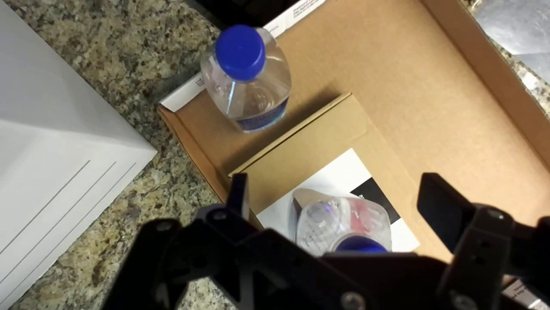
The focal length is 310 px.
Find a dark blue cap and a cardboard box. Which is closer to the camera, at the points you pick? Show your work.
Dark blue cap: at (239, 48), depth ≈ 18.5 cm
Cardboard box: at (457, 125), depth ≈ 36.9 cm
Comparison: 18.5 < 36.9
Closer: dark blue cap
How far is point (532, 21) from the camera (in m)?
0.38
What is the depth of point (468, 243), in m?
0.09
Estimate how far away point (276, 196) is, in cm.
33.8
